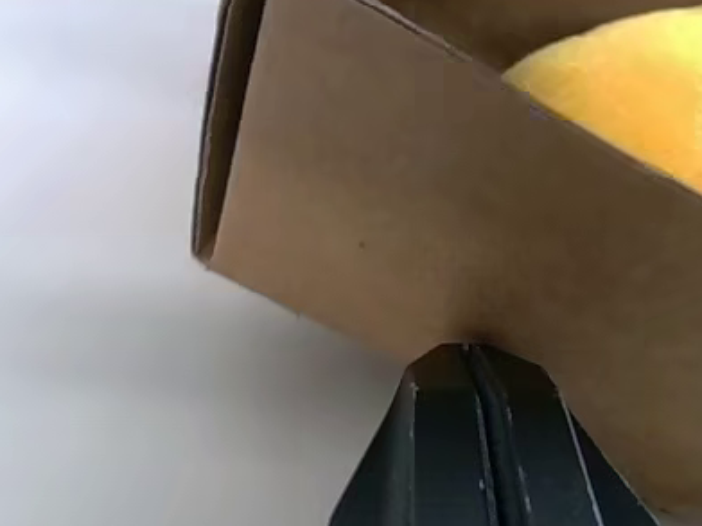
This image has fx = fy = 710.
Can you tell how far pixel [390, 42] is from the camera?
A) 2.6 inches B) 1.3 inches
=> A
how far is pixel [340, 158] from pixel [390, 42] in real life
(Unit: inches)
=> 0.6 inches
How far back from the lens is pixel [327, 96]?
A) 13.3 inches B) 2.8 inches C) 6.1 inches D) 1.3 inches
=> B
